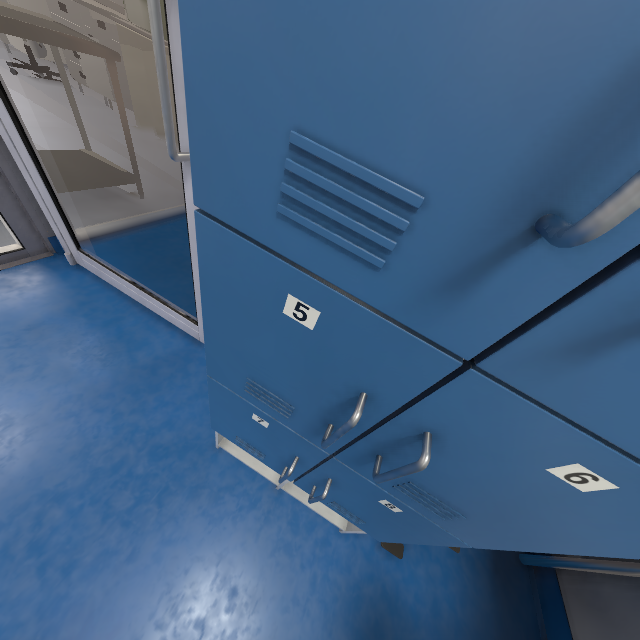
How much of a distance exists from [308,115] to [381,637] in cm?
135.0

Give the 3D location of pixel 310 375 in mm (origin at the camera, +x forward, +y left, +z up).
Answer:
(310, 13, -77)

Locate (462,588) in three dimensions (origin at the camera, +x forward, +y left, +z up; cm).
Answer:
(89.6, -57.0, -107.4)

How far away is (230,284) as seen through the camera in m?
0.27

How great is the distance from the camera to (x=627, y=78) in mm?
92

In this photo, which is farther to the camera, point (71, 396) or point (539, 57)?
point (71, 396)

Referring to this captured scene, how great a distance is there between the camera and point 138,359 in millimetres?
1078

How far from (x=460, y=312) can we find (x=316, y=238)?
0.13m

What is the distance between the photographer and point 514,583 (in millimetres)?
962

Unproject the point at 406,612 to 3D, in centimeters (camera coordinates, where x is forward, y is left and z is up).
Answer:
(80.3, -31.0, -104.8)

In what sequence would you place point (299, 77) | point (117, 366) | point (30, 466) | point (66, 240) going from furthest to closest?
point (66, 240)
point (117, 366)
point (30, 466)
point (299, 77)

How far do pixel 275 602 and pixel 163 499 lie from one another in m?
0.50

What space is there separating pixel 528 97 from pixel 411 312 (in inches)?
5.20

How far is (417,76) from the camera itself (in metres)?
0.12

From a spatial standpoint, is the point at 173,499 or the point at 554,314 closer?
the point at 554,314

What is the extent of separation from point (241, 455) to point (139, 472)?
1.171ft

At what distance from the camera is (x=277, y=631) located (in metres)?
0.69

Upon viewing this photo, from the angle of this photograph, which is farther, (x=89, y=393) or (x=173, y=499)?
(x=89, y=393)

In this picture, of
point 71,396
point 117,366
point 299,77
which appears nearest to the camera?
point 299,77

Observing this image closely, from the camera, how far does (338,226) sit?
17.6 cm

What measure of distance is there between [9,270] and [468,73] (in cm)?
199.5

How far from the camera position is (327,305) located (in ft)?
0.74

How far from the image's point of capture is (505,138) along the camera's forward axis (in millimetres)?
115
